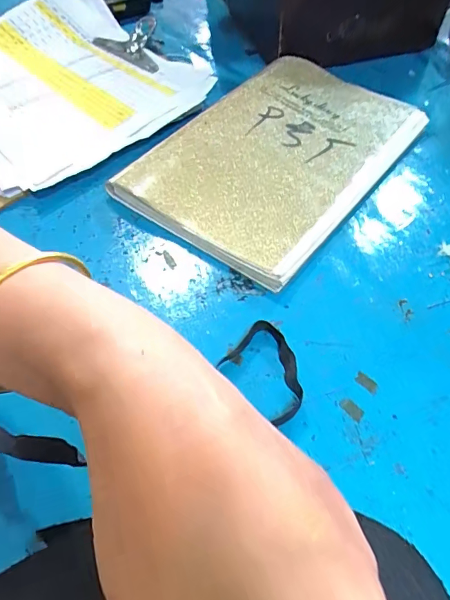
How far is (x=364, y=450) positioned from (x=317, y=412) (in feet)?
0.106

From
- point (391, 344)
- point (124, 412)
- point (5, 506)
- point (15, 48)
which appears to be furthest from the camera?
point (15, 48)

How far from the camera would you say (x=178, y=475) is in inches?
3.86

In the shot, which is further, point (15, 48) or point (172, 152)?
point (15, 48)

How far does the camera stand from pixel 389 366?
269 mm

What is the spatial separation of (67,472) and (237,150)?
28.3 cm

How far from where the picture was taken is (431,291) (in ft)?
0.987

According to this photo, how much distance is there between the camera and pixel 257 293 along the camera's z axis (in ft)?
0.997

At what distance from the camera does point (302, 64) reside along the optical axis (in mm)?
445

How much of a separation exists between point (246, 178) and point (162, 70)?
8.68 inches

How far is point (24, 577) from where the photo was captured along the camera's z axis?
16.8 cm

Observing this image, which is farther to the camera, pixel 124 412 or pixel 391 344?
pixel 391 344

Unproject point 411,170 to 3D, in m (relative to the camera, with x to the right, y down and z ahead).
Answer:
(0.166, -0.115, 0.377)

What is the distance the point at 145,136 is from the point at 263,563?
39.1 cm

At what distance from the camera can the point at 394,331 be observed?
284 millimetres

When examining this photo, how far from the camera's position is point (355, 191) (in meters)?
0.351

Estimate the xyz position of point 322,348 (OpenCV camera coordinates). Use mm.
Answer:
(64, 32, 277)

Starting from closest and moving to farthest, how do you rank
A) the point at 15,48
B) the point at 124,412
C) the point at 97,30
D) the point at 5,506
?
1. the point at 124,412
2. the point at 5,506
3. the point at 15,48
4. the point at 97,30

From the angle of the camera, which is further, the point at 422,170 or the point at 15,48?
the point at 15,48

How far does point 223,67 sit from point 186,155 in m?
0.216

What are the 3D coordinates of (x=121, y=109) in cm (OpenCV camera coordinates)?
(-10.4, -19.2, 42.7)

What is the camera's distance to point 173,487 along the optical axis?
9.7cm

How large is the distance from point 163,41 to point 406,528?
1.842ft
